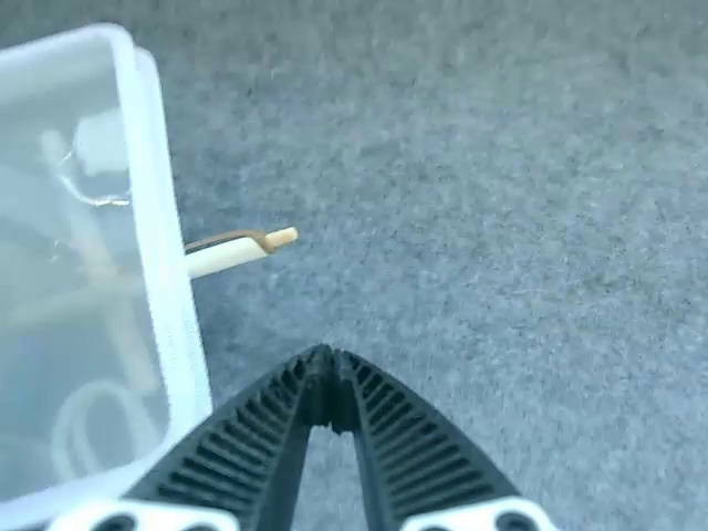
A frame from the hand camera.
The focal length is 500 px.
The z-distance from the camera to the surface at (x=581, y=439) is 22 centimetres.
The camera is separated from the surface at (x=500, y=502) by 8 centimetres.
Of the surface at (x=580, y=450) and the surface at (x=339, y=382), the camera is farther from the surface at (x=580, y=450).
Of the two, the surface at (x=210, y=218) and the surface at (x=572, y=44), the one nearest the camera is the surface at (x=210, y=218).
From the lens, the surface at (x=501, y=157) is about 27 centimetres away.
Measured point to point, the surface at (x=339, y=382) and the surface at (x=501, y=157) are 19 centimetres apart.
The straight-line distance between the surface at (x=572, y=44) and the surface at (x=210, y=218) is 23 centimetres.
